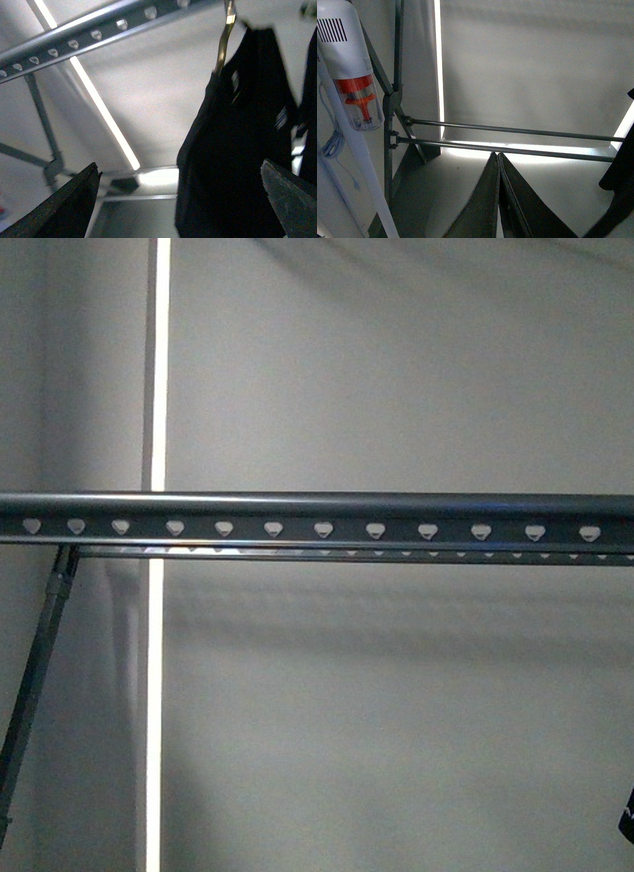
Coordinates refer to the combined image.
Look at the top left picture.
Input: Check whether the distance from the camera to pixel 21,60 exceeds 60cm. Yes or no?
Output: No
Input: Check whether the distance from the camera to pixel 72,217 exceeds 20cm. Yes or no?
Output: No
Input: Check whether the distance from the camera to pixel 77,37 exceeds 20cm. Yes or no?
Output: Yes
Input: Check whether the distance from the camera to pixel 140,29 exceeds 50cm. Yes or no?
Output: No
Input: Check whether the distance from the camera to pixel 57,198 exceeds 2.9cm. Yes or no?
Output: Yes
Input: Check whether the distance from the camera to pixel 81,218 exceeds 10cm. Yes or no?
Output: No
